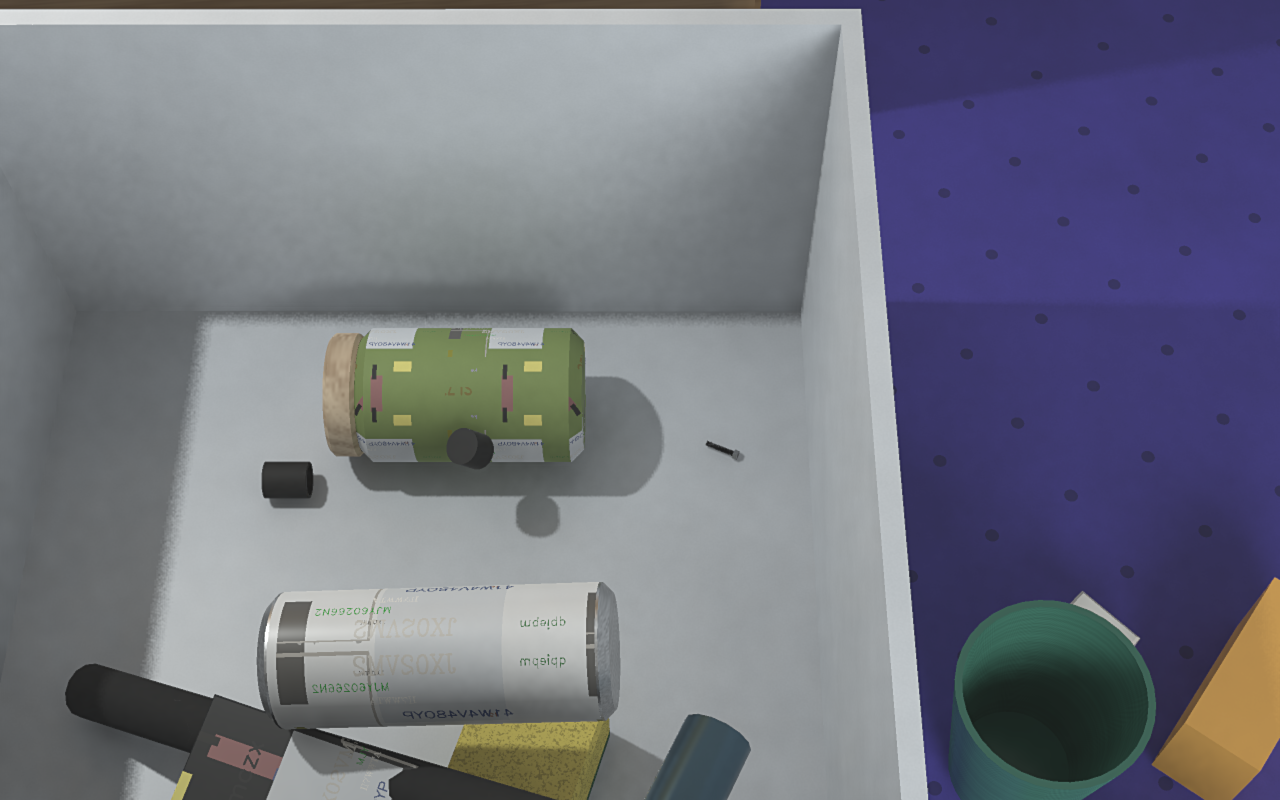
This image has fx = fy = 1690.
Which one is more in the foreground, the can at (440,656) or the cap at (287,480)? Going with the can.
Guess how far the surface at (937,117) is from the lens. 963 millimetres from the camera.
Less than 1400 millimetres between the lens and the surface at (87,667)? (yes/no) yes
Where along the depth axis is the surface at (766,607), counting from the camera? Looks like 807 millimetres.
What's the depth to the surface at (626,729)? About 777 millimetres.
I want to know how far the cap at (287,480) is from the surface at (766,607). Straight line: 240 millimetres.
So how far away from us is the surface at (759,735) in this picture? I'd say 775 millimetres.
